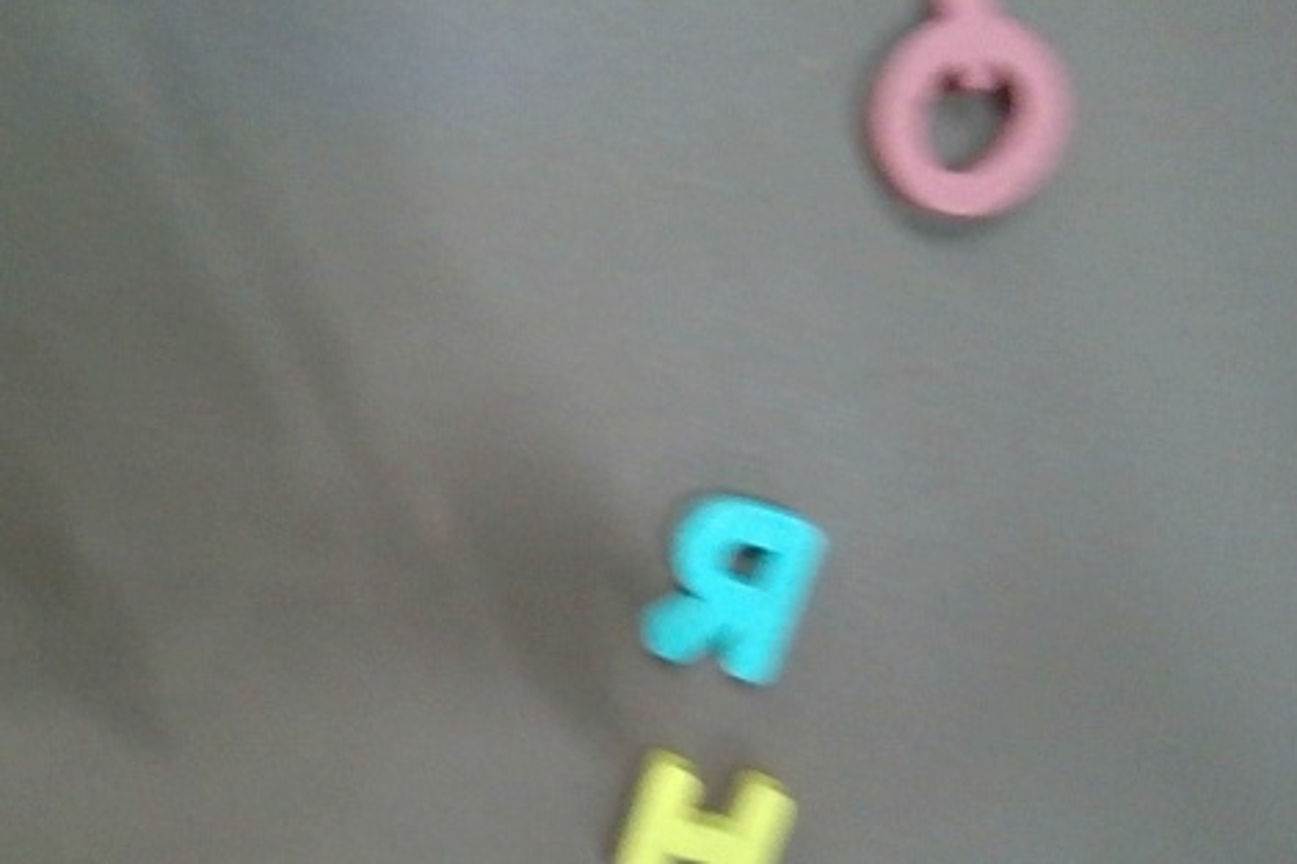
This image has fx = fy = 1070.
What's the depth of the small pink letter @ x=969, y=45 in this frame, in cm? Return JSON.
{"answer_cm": 18.3}

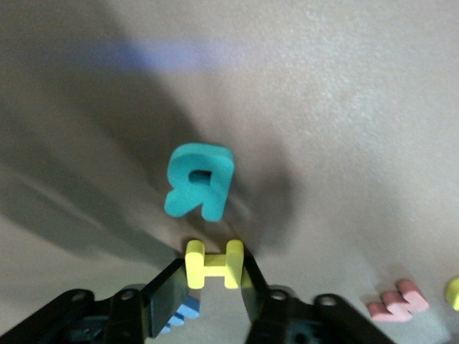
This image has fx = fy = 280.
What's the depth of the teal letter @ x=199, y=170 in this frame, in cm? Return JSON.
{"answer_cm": 11.4}

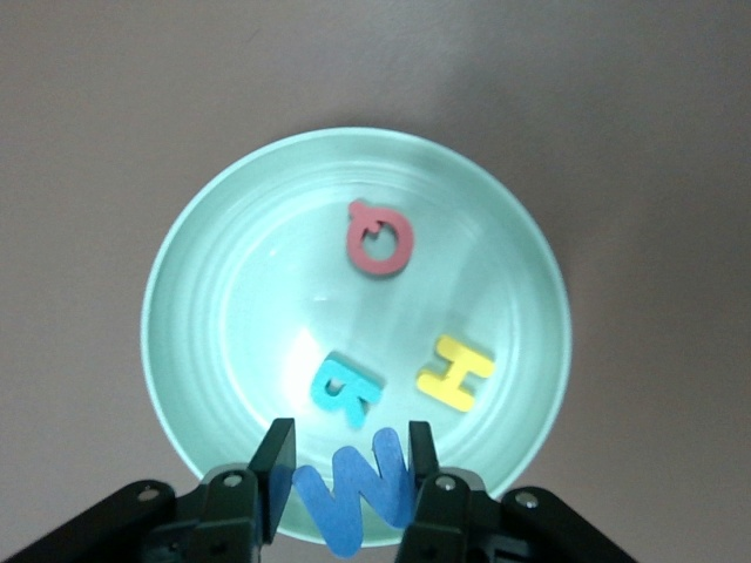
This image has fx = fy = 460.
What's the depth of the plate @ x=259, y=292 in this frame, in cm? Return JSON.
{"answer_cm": 23.0}

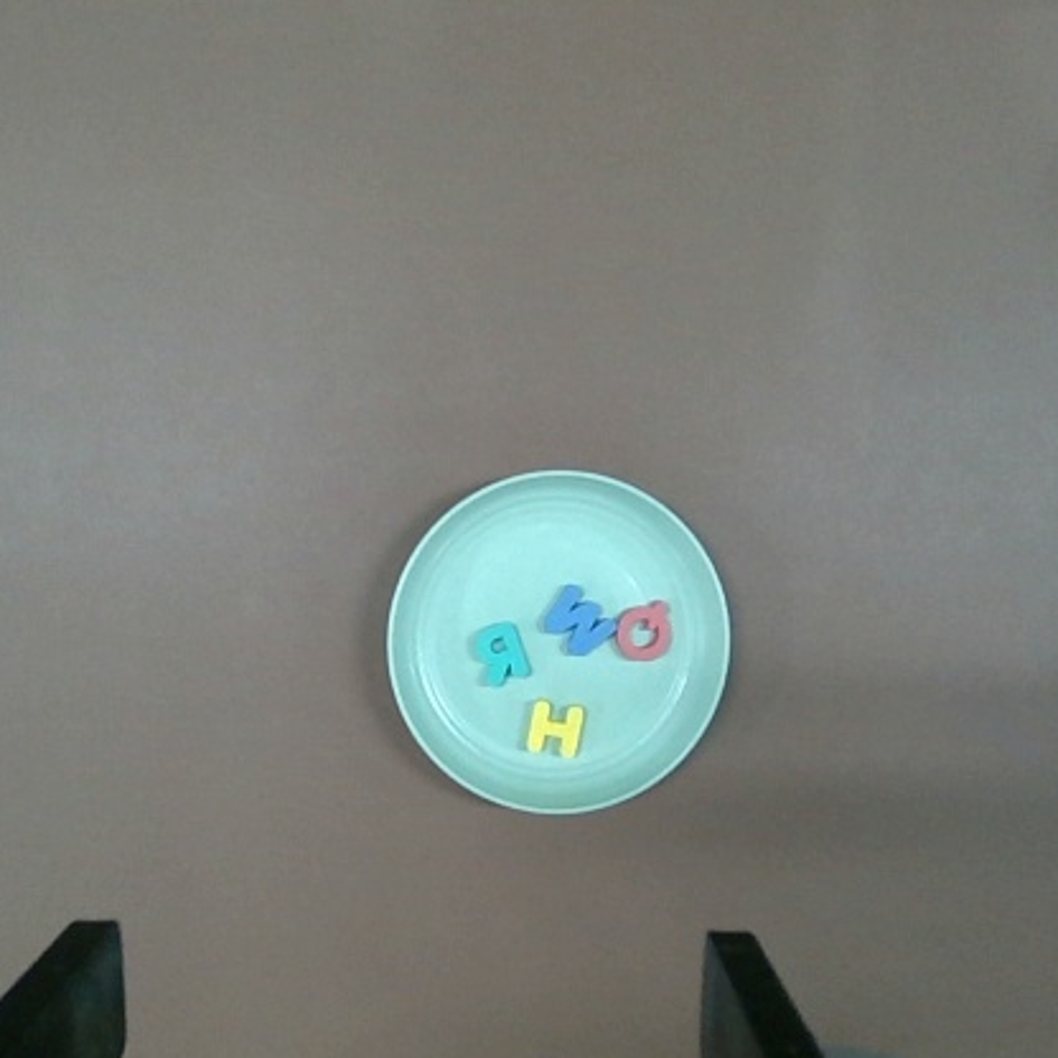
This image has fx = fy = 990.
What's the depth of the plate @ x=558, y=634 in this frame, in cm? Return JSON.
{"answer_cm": 59.1}

